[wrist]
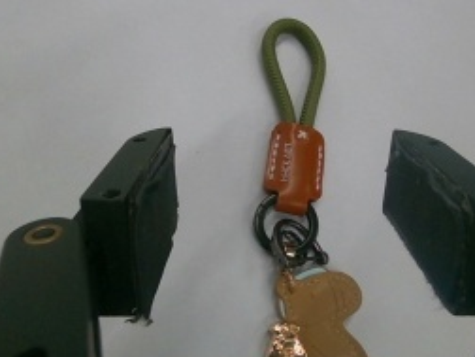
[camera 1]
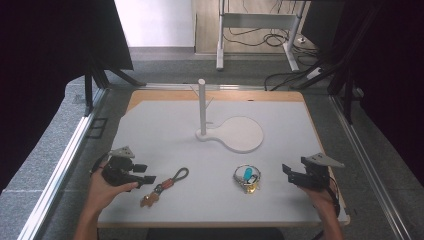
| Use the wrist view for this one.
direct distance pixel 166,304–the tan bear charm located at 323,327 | 61 mm |
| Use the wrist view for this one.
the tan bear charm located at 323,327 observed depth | 158 mm |
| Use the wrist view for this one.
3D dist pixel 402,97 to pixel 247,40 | 89 mm |
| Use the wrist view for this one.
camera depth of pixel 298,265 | 166 mm |
